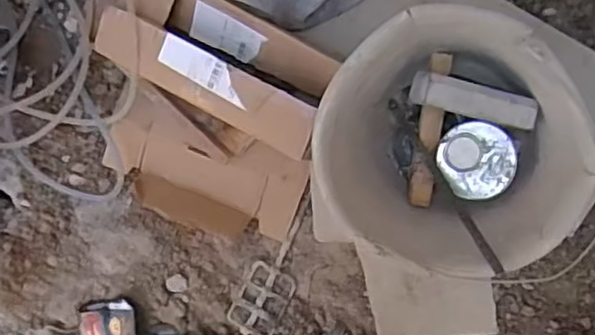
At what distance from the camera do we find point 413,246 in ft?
2.84

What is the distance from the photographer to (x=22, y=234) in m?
1.09

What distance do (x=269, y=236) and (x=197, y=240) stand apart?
11.6cm

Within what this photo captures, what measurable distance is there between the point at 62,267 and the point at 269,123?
1.513 ft

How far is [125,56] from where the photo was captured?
2.858ft

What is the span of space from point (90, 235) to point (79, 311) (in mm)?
119

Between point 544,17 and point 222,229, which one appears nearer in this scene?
point 544,17

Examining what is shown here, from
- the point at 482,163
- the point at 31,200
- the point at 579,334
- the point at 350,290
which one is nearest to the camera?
the point at 482,163

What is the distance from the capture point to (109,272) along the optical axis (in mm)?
1061

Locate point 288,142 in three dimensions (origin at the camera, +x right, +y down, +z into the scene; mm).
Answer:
(-10, -32, 832)

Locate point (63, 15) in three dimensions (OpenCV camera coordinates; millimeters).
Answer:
(-346, -228, 1016)

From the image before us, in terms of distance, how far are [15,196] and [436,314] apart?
67.7 centimetres

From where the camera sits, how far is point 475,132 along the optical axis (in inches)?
31.61

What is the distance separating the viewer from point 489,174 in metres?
0.80

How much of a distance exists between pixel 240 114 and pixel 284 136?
0.06 metres

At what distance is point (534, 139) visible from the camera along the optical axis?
2.683 feet

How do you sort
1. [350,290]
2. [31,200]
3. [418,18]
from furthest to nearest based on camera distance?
[31,200] > [350,290] > [418,18]

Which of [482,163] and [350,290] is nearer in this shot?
[482,163]

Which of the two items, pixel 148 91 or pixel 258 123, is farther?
pixel 148 91

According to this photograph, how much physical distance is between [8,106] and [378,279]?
58.4 centimetres

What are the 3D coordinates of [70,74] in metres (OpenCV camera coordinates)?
(-0.326, -0.136, 0.986)

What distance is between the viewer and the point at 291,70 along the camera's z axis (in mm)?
906

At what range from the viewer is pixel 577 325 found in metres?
0.88
